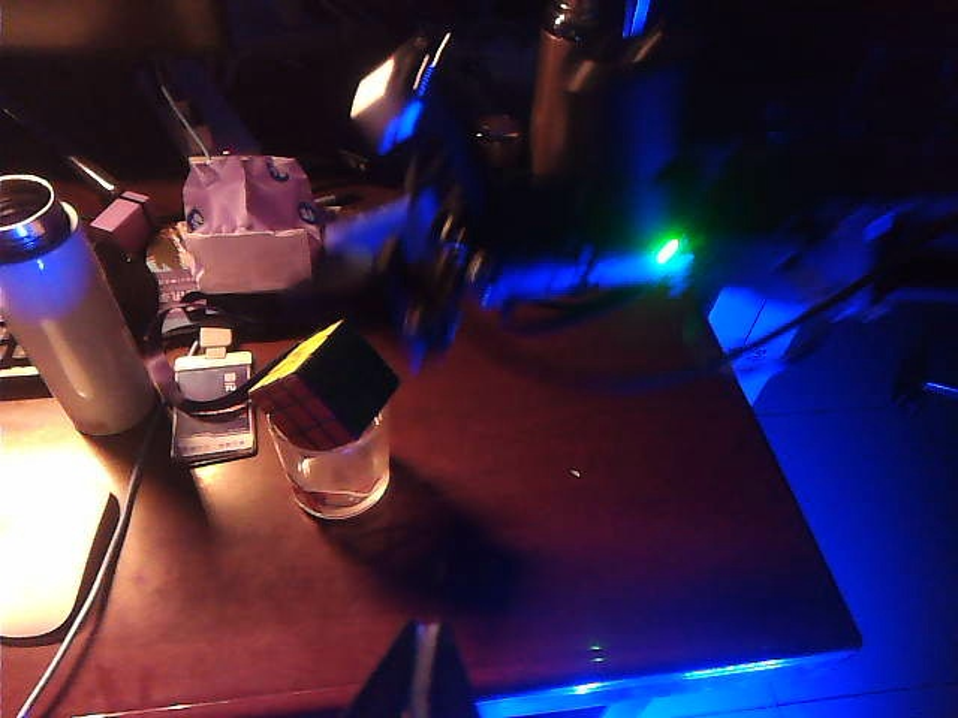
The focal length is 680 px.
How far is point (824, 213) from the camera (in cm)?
28.8
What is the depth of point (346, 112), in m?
0.834
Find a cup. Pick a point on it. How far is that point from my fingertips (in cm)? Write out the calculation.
Where the fingertips would meet: pixel (425, 632), depth ≈ 9.5 cm
Cup: pixel (337, 482), depth ≈ 46.0 cm
Ahead = object depth - fingertip depth = 46.0 - 9.5 = 36.5 cm
Right of the fingertips ≈ -9.5 cm
Down from the fingertips ≈ 4.4 cm
Distance = √(ahead² + right² + down²) = √(36.5² + (-9.5)² + 4.4²) = 38.0 cm
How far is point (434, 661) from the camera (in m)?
0.082
